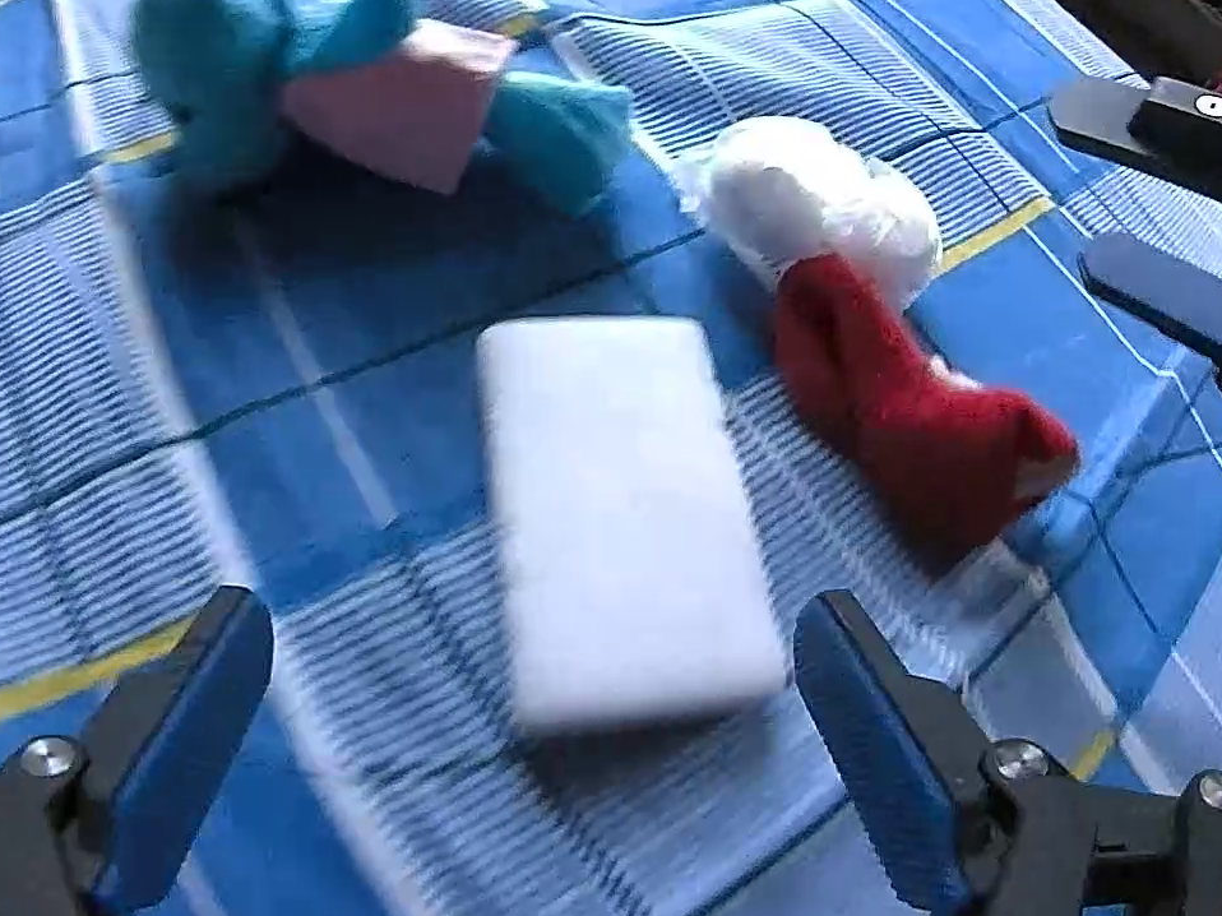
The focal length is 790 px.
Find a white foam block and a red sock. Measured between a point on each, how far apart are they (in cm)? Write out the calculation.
White foam block: pixel (626, 540), depth: about 16.2 cm
Red sock: pixel (959, 459), depth: about 16.9 cm
Difference in the image plane: about 8.5 cm
Depth difference = 16.9 - 16.2 = 0.7 cm
Total distance = sqrt(difference in the image plane^2 + depth difference^2) = sqrt(8.5^2 + 0.7^2) = 8.5 cm
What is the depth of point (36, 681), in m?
0.14
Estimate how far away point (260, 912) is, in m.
0.12
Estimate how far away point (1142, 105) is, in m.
0.11
